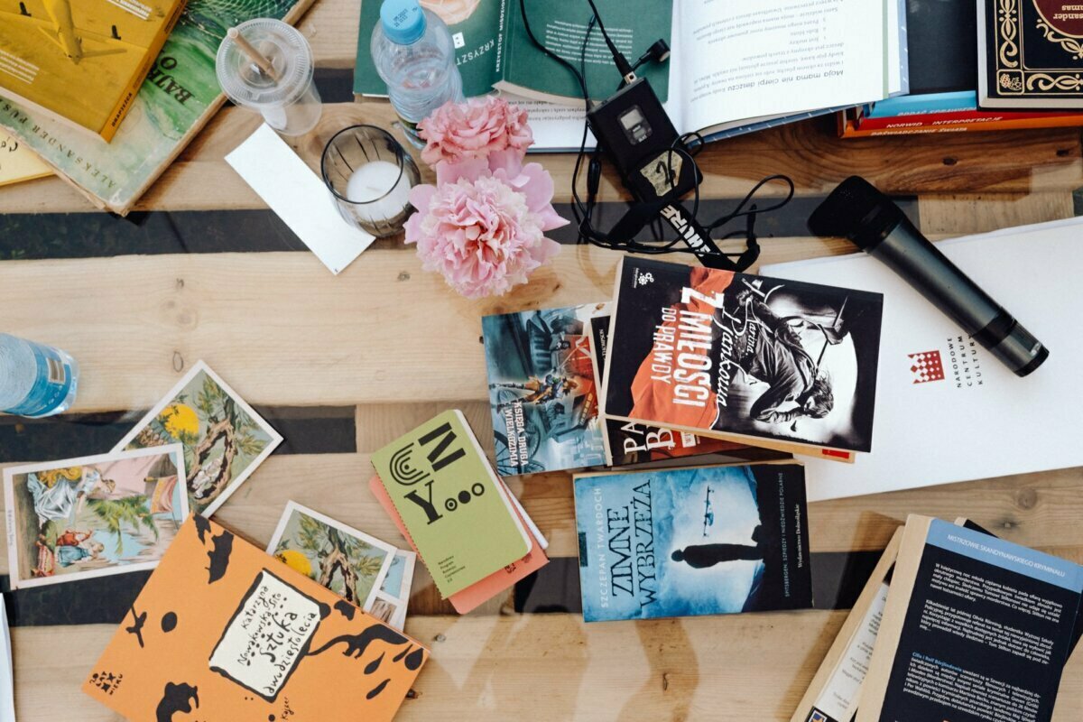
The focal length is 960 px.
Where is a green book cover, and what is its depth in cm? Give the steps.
Location: (450, 504)
Opposite edges: (413, 430), (487, 575)
Span in the image = sqrt((487 - 413)^2 + (575 - 430)^2) = 163 px
Real span: about 14.5 cm
Depth = focal length * real span / span in the image = 960 * 14.5 / 163 = 85.4 cm
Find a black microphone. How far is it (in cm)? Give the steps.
Location: (925, 271)
Opposite edges: (832, 193), (1040, 364)
Span in the image = sqrt((1040 - 832)^2 + (364 - 193)^2) = 269 px
Real span: about 23.6 cm
Depth = focal length * real span / span in the image = 960 * 23.6 / 269 = 84.2 cm
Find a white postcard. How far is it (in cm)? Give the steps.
Location: (332, 554)
Opposite edges: (278, 524), (383, 581)
Span in the image = sqrt((383 - 278)^2 + (581 - 524)^2) = 119 px
Real span: about 10.7 cm
Depth = focal length * real span / span in the image = 960 * 10.7 / 119 = 86.3 cm
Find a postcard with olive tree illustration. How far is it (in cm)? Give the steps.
Location: (207, 436)
Opposite edges: (166, 395), (248, 476)
Span in the image = sqrt((248 - 166)^2 + (476 - 395)^2) = 115 px
Real span: about 10.5 cm
Depth = focal length * real span / span in the image = 960 * 10.5 / 115 = 87.7 cm
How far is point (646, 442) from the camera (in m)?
0.840
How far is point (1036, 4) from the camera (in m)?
0.805
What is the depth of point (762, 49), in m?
0.831
